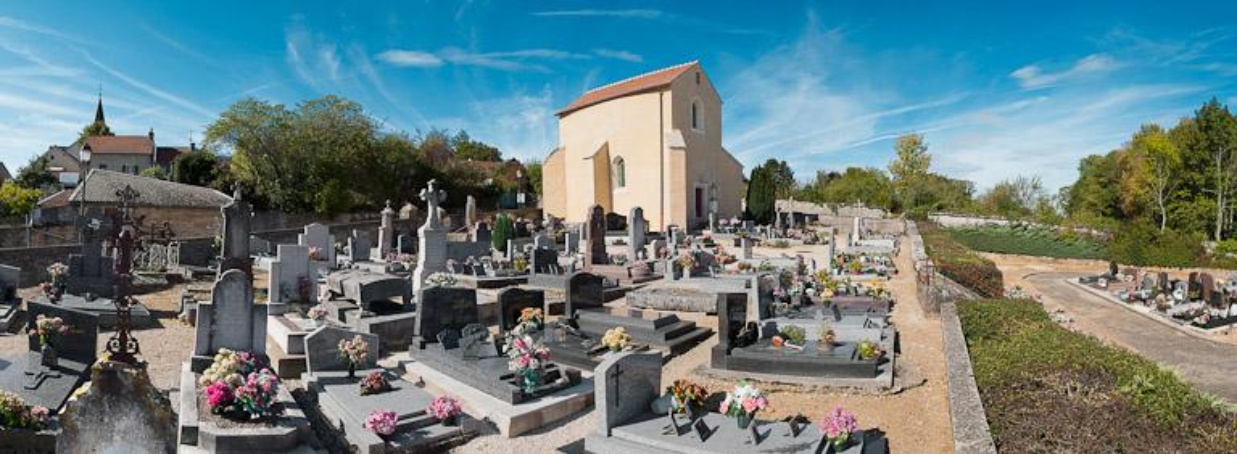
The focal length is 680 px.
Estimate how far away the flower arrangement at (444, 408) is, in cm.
691.4
